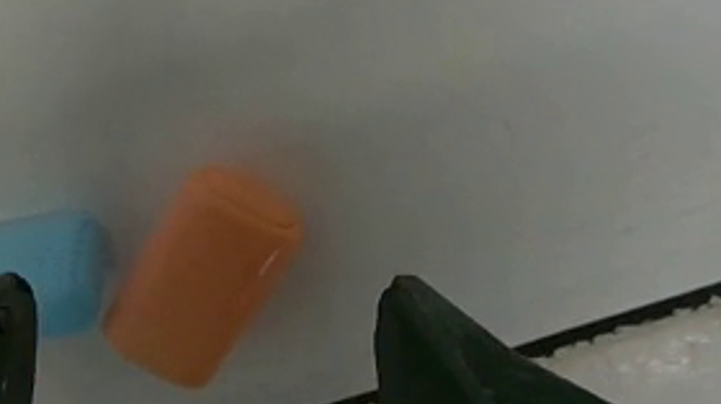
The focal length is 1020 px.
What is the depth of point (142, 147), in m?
0.186
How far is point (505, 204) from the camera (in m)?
0.178
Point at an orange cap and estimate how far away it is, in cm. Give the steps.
Pixel: (215, 261)
Endpoints: (146, 367), (262, 184)
Span in the image = √((262 − 146)² + (367 − 184)²) = 217 px
Actual span ≈ 4.0 cm
Depth = focal length × actual span / span in the image = 1020 × 4.0 / 217 = 18.8 cm
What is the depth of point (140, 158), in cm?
18.7
